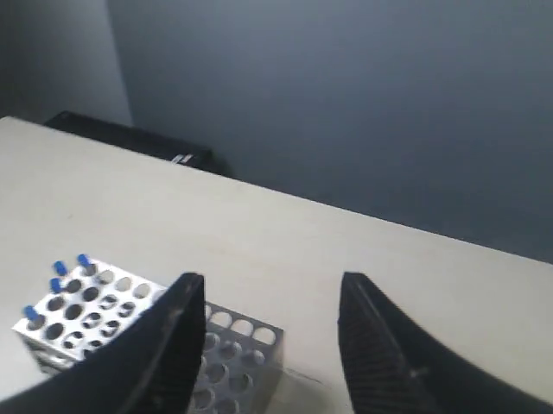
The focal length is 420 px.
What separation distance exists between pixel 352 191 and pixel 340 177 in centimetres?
4.8

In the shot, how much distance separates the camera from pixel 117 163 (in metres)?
0.850

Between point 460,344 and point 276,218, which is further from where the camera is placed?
point 276,218

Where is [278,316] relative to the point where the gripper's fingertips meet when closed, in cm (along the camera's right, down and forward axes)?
(0.5, 13.9, 44.6)

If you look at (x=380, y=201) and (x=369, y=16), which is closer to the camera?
(x=369, y=16)

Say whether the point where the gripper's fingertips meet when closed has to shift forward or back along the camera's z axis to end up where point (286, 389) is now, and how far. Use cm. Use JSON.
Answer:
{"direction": "forward", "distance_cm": 37.0}

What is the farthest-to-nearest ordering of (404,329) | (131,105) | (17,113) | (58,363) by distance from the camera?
(17,113) > (131,105) > (58,363) > (404,329)

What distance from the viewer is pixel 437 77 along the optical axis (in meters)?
0.813

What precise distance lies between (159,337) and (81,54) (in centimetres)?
129.0

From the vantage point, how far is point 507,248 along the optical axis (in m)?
0.978

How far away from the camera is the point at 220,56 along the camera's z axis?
1005 mm

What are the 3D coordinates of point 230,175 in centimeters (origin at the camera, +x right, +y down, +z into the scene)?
(-13.0, -3.8, 122.6)

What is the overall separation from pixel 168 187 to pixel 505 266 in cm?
56.8

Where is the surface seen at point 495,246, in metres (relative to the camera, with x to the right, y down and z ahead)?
(0.506, 0.132, 0.987)

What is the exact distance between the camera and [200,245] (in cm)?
67.2

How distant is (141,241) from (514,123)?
0.705 meters

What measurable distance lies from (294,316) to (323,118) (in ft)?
1.747

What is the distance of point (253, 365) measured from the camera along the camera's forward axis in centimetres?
42.2

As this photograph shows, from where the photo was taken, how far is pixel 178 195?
77.1cm

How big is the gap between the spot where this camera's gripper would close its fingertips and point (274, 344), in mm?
344

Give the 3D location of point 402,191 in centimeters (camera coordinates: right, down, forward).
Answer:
(29.7, 0.5, 99.8)

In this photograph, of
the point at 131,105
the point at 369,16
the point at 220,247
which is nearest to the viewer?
the point at 220,247

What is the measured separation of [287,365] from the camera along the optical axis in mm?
512

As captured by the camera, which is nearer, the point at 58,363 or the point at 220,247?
the point at 58,363

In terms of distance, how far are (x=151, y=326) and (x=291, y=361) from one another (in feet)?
1.537

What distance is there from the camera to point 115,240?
0.683 metres

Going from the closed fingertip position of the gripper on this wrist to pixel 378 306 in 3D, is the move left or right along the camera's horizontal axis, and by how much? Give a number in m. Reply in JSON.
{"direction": "right", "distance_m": 0.024}
